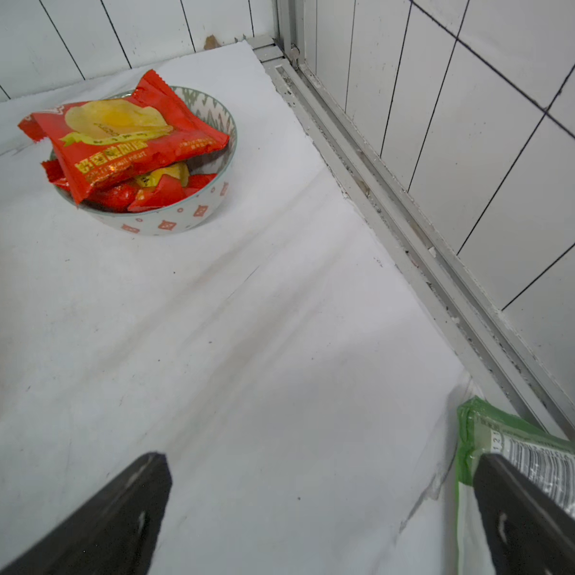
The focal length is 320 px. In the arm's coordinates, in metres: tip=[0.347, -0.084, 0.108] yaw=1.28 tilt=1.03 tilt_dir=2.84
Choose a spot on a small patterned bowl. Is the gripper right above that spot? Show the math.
Small patterned bowl: pixel (178, 216)
Going straight down, the gripper lands at: (321, 486)
Gap right in the picture ≈ -0.091 m
Gap up in the picture ≈ 0.136 m
Picture right, in the arm's axes = (cos(yaw), sin(yaw)) = (cos(1.28), sin(1.28)) = (0.287, 0.958)
Picture up, in the arm's axes = (-sin(yaw), cos(yaw)) = (-0.958, 0.287)
Move = gap right · picture right + gap up · picture up = -0.091 · (0.287, 0.958) + 0.136 · (-0.958, 0.287) = (-0.156, -0.048) m
Goal = tip + move = (0.347, -0.084) + (-0.156, -0.048) = (0.191, -0.132) m
Distance to move = √((-0.156)² + (-0.048)²) = 0.163 m
Lined up (within 0.02 m)? 0.163 ≥ 0.02, so no
